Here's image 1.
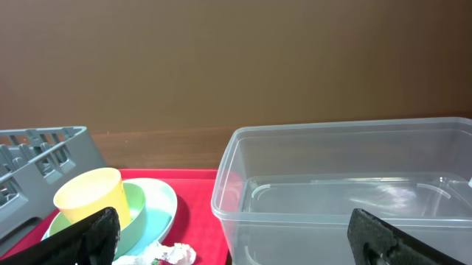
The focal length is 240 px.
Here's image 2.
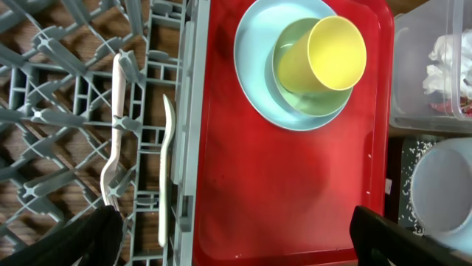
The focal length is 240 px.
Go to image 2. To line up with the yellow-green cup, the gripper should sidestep right.
